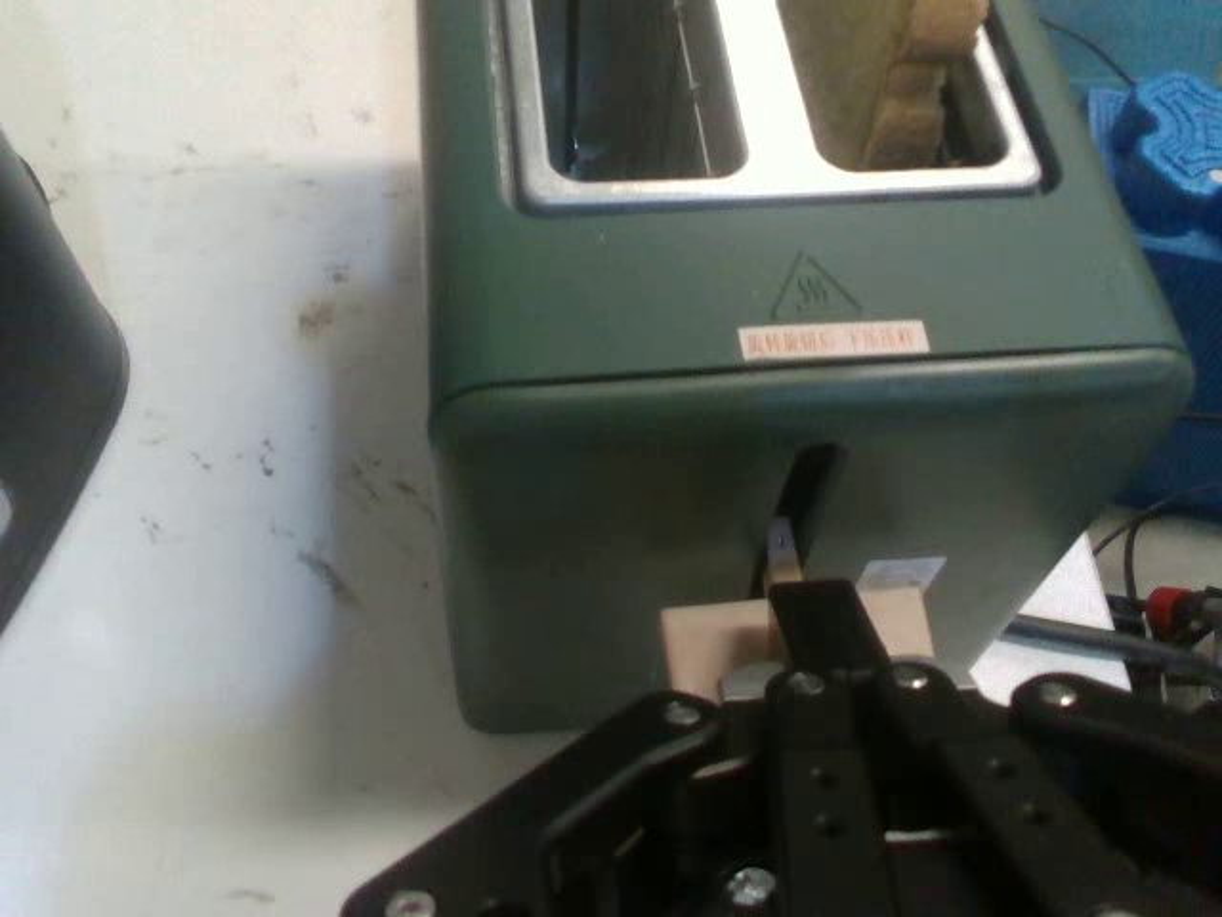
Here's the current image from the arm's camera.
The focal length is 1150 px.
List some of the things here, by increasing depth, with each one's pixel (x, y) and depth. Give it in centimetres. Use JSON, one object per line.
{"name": "green toaster", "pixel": [667, 327], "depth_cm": 18.4}
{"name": "bread slice", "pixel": [871, 73], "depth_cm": 23.0}
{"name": "black plastic object", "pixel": [63, 363], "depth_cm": 31.2}
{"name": "blue plastic object", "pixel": [1159, 142], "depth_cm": 75.7}

